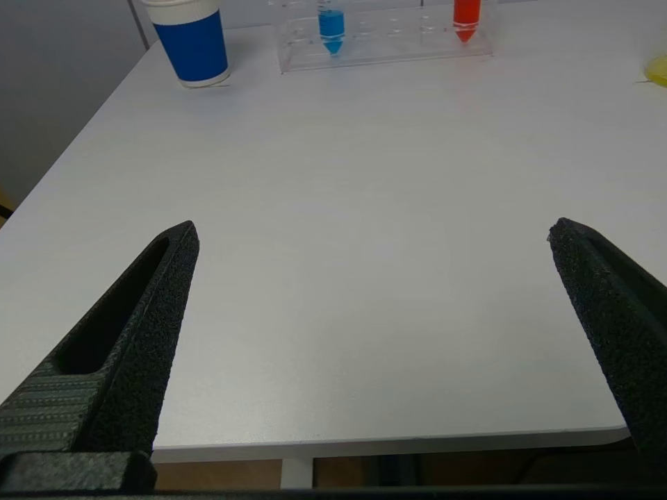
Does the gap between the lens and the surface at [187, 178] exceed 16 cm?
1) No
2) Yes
2)

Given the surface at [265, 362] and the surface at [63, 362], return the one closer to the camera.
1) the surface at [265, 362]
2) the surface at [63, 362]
2)

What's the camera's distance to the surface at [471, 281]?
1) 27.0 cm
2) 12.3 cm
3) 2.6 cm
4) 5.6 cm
1)

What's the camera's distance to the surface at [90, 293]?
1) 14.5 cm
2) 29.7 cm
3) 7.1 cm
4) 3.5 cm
2)

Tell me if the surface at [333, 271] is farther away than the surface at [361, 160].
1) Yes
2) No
2)

